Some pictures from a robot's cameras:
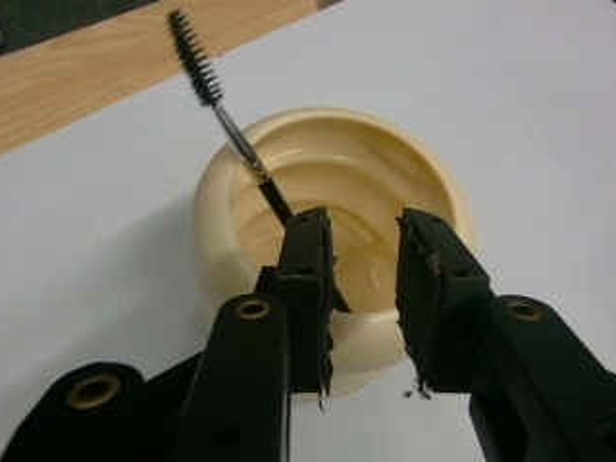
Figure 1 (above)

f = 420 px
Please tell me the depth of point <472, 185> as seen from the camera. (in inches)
11.1 in

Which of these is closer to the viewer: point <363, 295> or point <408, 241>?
Point <408, 241>

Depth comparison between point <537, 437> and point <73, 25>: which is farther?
Point <73, 25>

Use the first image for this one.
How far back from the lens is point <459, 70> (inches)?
13.3 in

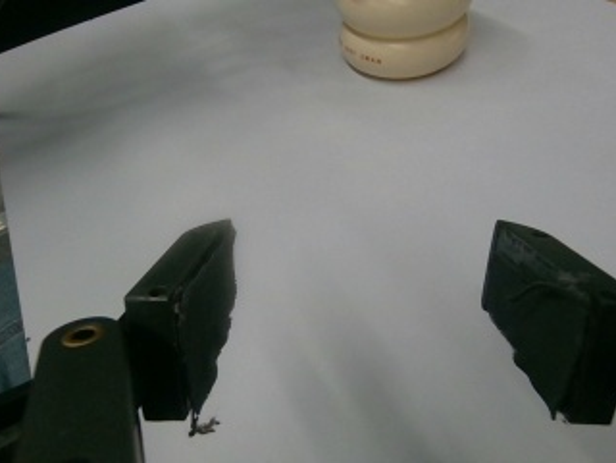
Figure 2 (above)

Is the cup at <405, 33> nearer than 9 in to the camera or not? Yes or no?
No

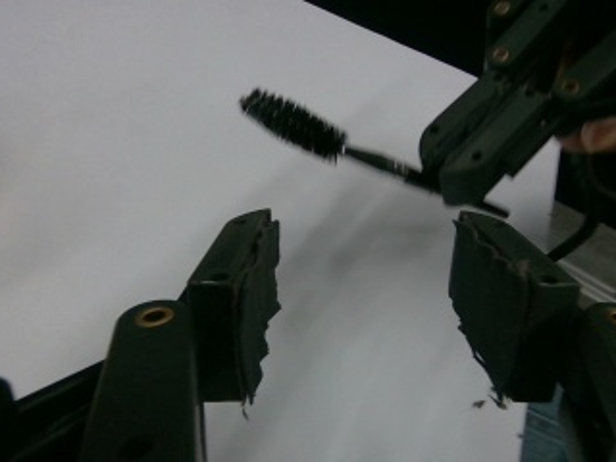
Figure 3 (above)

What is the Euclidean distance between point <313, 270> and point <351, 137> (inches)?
5.7 in

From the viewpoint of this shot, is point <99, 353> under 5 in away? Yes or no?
No

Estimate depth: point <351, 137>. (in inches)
13.6 in

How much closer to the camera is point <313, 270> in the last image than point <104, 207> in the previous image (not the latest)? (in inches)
1.8 in

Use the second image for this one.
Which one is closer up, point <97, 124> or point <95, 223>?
Point <95, 223>

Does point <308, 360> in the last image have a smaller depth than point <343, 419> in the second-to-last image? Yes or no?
No

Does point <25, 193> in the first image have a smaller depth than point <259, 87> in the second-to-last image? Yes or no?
Yes

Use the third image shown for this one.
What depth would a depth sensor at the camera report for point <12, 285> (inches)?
7.9 in

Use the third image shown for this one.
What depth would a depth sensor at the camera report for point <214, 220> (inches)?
10.0 in

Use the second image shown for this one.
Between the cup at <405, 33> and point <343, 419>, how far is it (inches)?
9.9 in

